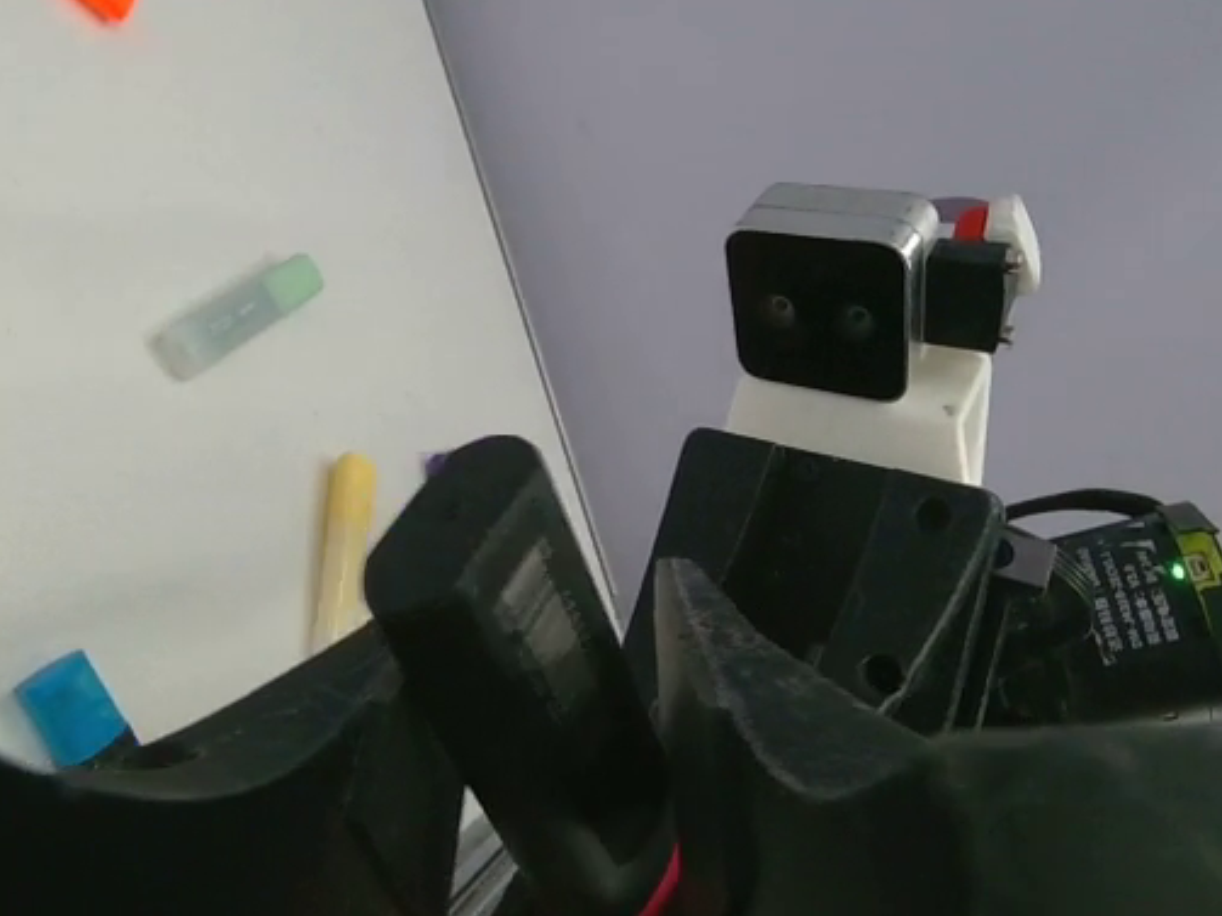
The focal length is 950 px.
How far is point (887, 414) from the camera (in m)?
0.22
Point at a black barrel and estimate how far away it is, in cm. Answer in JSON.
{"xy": [530, 649], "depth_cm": 10.1}
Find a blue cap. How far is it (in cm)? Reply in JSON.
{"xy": [74, 705], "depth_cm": 32.4}
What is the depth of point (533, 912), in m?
0.14
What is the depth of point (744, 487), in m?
0.20
